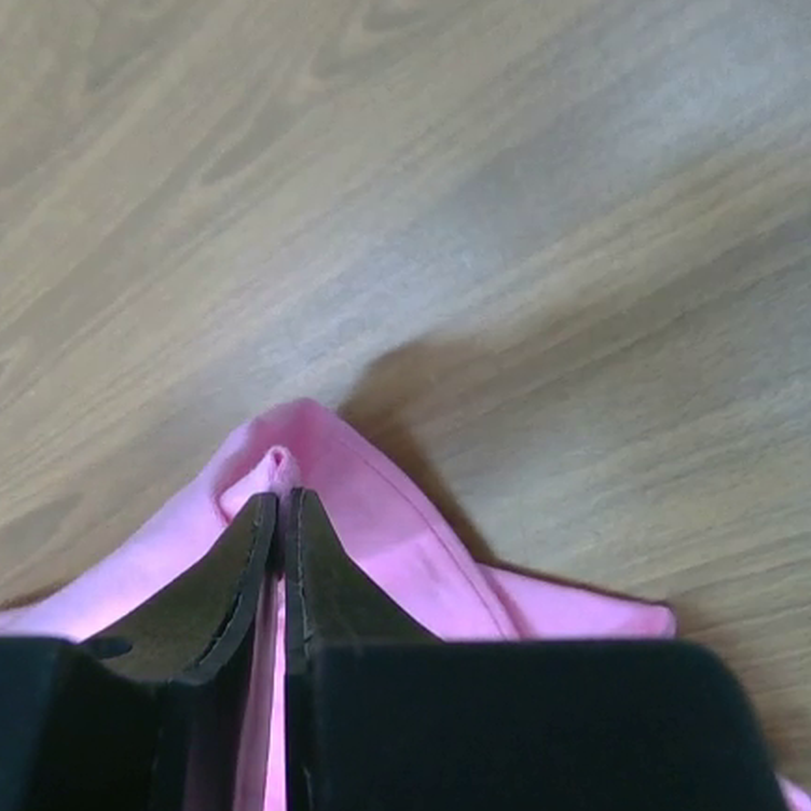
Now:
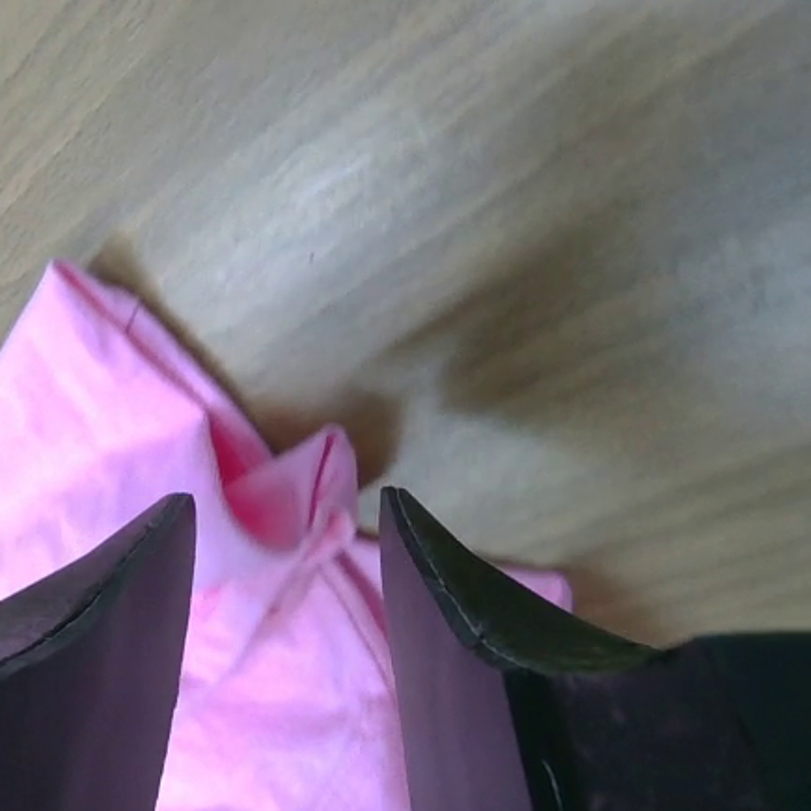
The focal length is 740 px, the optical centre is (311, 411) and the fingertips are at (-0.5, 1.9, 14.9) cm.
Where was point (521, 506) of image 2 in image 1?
[638, 552]
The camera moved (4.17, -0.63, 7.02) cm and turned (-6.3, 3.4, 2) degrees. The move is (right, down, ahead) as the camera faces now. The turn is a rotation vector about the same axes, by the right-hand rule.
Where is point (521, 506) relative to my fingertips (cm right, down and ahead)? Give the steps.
Match in image 1: (638, 552)
Lens distortion: small
With the camera's turn undone = (638, 552) rotated by (6.3, -3.4, -2) degrees = (586, 456)
Parallax in x = 586 - 521 = 65 px
Pixels from centre = 586 - 311 = 275 px
Depth = (focal length × move right - pixels from centre × move ahead) / parallax = (740 × 4.17 - 275 × 7.02) / 65 = (3085.8 - 1930.5) / 65 = 1155.3 / 65 = 17.8 cm
Right of the camera = (x - centre x) × depth / focal length = (521 - 311) × 17.8 / 740 = 5.1 cm
Down from the camera = (y - centre y) × depth / focal length = (506 - 411) × 17.8 / 740 = 2.3 cm
From the fingertips = (right, down, depth) - fingertips = (5.1, 2.3, 17.8) - (-0.5, 1.9, 14.9) = (5.6, 0.4, 2.9) cm
Between the fingers? no
